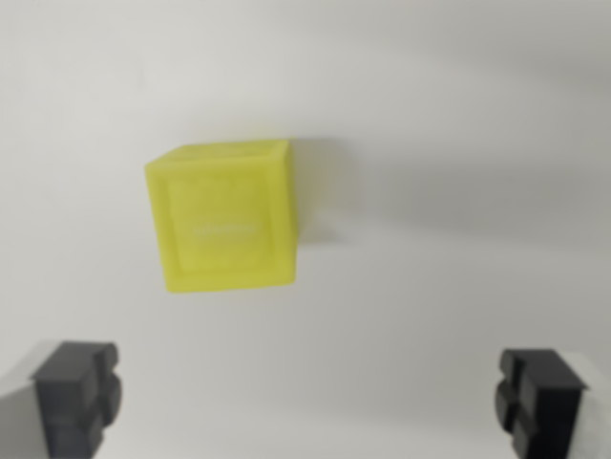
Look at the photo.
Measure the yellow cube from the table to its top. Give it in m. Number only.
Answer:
0.050
